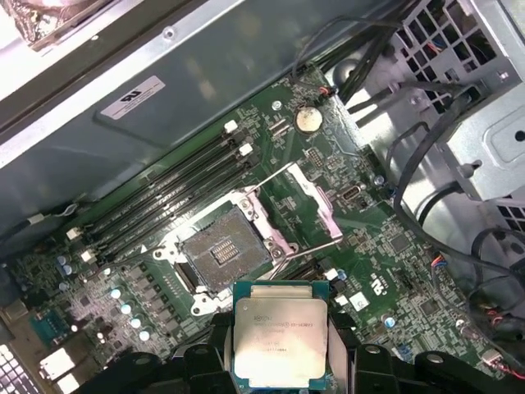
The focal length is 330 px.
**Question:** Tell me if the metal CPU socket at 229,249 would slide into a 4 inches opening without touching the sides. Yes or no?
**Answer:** Yes

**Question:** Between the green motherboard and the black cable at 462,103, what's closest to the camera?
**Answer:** The nearer one is the black cable.

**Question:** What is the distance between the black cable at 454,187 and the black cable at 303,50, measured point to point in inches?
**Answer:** It comes to 6.5 inches.

